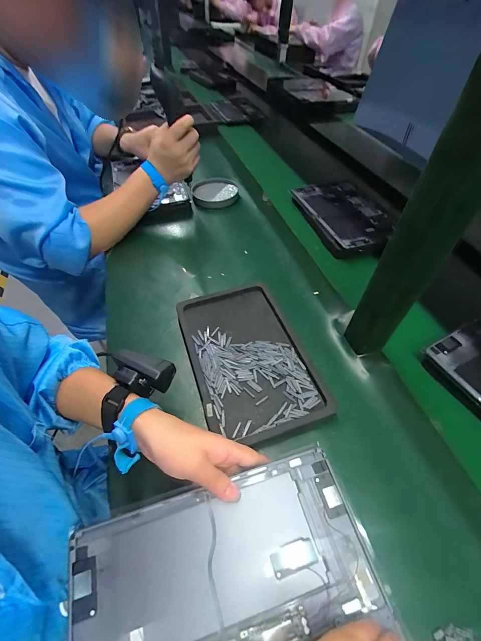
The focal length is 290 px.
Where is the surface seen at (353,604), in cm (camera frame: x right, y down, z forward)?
(9.5, 23.8, 24.5)

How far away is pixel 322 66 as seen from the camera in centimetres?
148.0

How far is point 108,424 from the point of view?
301mm

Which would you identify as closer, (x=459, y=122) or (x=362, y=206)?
(x=459, y=122)

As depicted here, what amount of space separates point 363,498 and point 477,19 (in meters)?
0.880

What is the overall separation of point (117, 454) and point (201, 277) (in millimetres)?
343

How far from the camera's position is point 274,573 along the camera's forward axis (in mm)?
256

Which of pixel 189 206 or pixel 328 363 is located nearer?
pixel 328 363

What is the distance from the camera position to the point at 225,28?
1.969 meters

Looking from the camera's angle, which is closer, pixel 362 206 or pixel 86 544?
pixel 86 544

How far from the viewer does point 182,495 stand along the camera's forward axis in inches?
11.28

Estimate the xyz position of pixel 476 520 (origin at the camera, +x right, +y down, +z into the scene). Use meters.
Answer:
(0.248, 0.210, 0.306)

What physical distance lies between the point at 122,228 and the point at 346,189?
54.9cm

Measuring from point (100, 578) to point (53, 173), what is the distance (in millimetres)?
587

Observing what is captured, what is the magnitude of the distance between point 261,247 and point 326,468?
0.429m

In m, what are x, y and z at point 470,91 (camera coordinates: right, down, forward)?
(0.166, -0.165, 0.211)

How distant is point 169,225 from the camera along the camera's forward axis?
671 millimetres

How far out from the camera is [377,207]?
0.682 metres

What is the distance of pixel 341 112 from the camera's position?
110.4 centimetres

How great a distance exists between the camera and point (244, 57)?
1.770 metres

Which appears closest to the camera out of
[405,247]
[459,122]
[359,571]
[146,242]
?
[459,122]

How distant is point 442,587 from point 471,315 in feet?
1.254

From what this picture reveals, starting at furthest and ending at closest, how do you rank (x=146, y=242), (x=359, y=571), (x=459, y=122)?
(x=146, y=242) → (x=359, y=571) → (x=459, y=122)
